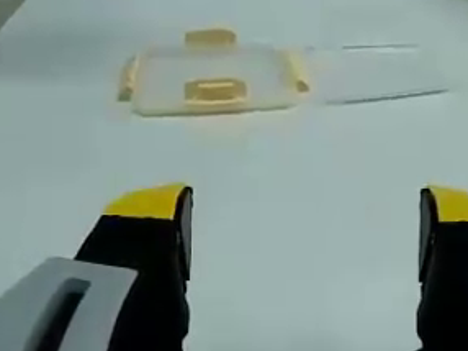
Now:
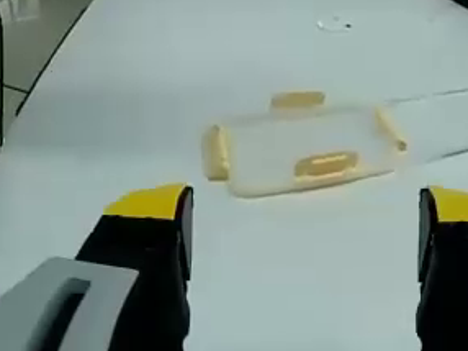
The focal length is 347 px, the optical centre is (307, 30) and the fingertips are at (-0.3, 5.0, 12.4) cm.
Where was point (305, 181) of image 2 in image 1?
[196, 104]
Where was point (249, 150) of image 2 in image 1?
[155, 77]
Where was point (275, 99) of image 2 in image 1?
[189, 35]
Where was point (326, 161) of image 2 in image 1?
[213, 86]
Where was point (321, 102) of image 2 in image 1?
[233, 41]
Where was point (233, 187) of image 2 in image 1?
[133, 107]
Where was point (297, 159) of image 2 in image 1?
[185, 83]
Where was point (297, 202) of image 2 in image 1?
[193, 124]
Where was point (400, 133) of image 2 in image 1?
[303, 75]
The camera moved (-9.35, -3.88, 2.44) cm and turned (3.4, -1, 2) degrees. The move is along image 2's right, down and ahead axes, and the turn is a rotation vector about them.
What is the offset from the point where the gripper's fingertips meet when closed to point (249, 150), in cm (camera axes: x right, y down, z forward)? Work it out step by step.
Match in image 1: (155, 77)
Lens distortion: too large to triangulate
Depth ~ 32.7 cm
Right of the camera ~ -5.7 cm
Down from the camera ~ 11.9 cm
From the fingertips = (right, down, depth) - fingertips = (-5.7, 11.9, 32.7) - (-0.3, 5.0, 12.4) = (-5.4, 6.9, 20.3) cm
Between the fingers? no
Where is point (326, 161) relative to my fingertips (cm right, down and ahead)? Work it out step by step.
Match in image 1: (213, 86)
Lens distortion: small
Without the rotation = (213, 86) rotated by (-3.4, 1, -2) degrees = (221, 110)
Shift in x = 221 - 326 = -105 px
Pixels from centre = 221 - 307 = -86 px
Depth = (focal length * move right - pixels from centre * move ahead) / shift = (347 * (-9.35) - (-86) * 2.44) / (-105) = (-3244.45 - (-209.84)) / (-105) = -3034.61 / (-105) = 28.9 cm
Right of the camera ~ 1.7 cm
Down from the camera ~ 11.4 cm
From the fingertips = (right, down, depth) - fingertips = (1.7, 11.4, 28.9) - (-0.3, 5.0, 12.4) = (2.0, 6.4, 16.5) cm
Between the fingers? no
